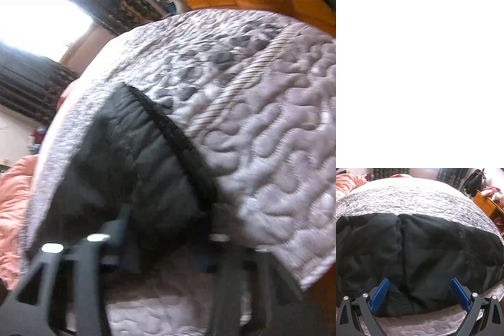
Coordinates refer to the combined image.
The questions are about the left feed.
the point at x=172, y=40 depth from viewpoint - 6.3 inches
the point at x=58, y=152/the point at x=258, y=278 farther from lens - the point at x=58, y=152
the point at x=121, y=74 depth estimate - 9.0 inches
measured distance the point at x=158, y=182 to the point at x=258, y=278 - 3.3 inches
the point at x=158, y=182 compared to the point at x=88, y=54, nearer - the point at x=158, y=182
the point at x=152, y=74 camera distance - 6.2 inches
